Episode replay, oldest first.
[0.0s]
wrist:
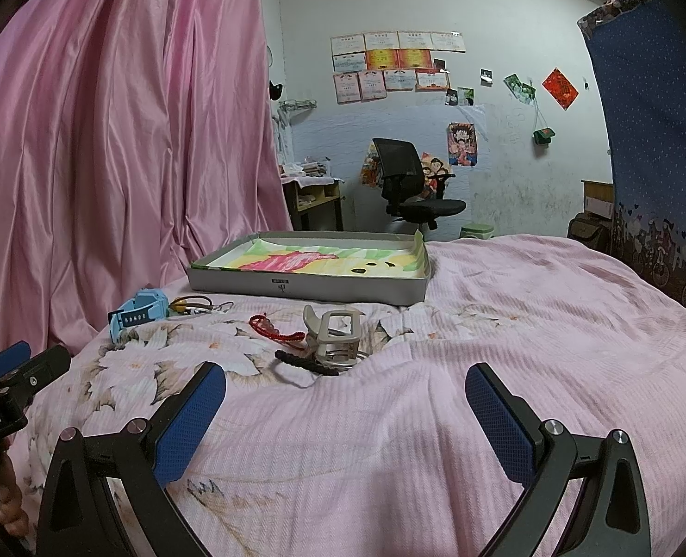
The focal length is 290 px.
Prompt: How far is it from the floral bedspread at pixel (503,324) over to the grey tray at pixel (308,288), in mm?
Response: My estimate is 230 mm.

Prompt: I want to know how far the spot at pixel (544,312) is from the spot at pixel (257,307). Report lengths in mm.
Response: Close to 350 mm.

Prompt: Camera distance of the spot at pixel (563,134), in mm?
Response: Somewhere near 1701 mm.

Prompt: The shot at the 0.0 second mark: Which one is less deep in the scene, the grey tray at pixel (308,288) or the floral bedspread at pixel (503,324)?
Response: Pretty sure it's the floral bedspread.

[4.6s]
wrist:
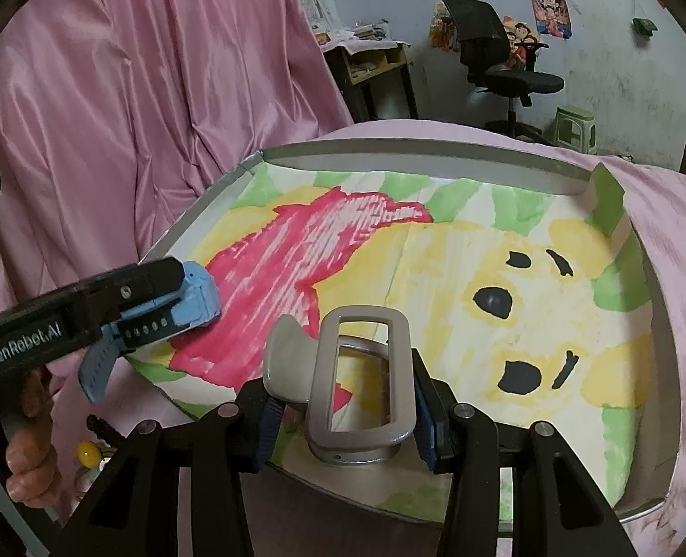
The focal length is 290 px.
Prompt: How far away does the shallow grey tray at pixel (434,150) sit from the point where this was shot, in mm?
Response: Depth: 229 mm.

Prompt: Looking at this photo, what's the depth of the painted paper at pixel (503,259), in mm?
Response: Somewhere near 159 mm.

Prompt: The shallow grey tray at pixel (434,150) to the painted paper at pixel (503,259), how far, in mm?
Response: It comes to 126 mm.

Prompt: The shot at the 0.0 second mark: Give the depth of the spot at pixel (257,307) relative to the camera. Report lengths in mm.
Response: It's roughly 317 mm from the lens.

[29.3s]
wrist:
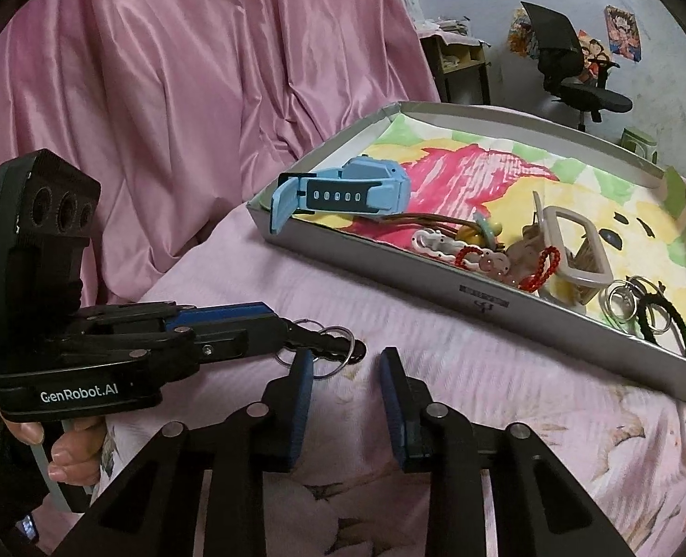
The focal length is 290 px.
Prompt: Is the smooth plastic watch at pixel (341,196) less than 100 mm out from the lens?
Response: nope

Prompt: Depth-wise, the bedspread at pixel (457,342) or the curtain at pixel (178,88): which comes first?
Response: Closer: the bedspread

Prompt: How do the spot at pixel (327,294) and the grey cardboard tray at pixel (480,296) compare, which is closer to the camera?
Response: That would be the grey cardboard tray at pixel (480,296).

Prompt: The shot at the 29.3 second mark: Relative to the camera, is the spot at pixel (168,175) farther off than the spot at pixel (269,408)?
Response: yep

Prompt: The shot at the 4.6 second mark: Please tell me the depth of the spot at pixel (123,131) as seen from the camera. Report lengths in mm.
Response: 357 mm from the camera.

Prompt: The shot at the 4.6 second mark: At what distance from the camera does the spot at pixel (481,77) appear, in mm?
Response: The depth is 1071 mm.

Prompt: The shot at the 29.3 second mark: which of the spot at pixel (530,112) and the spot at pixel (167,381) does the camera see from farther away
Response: The spot at pixel (530,112), by depth.

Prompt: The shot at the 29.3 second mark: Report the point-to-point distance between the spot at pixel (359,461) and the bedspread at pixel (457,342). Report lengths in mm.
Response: 65 mm or so.

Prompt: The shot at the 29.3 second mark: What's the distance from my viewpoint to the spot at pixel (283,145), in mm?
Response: 658 mm or so.

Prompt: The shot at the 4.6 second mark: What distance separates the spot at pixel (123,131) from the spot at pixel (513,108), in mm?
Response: Roughly 1746 mm in a straight line.

